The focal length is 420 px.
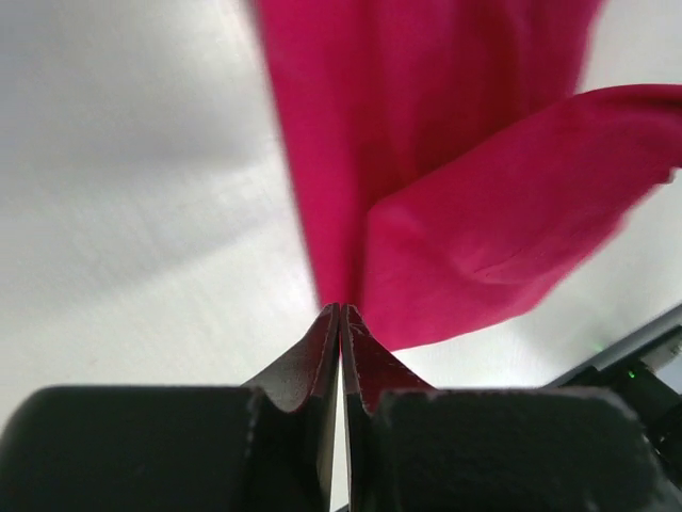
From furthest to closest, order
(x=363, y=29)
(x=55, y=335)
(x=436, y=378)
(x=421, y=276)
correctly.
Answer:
(x=436, y=378), (x=421, y=276), (x=55, y=335), (x=363, y=29)

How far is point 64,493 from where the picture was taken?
28 millimetres

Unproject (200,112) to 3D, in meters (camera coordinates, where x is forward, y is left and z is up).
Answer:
(0.162, 0.056, 0.059)

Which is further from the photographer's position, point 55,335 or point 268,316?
point 268,316

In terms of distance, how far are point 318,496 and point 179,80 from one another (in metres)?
0.15

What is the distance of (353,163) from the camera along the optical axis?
0.20 meters

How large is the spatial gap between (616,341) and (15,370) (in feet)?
1.81

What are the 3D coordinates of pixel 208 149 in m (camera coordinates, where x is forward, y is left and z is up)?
(0.171, 0.056, 0.046)

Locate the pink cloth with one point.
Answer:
(470, 213)

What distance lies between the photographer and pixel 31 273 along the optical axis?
168 millimetres

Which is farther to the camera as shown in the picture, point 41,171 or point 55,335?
point 55,335

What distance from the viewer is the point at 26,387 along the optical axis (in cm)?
19.5

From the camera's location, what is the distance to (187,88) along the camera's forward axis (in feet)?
0.51

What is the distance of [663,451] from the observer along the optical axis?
0.43 meters

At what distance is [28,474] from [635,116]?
8.46 inches

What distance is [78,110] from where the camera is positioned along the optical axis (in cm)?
14.5

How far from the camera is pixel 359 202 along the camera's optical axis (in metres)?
0.21

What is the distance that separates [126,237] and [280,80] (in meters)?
0.09
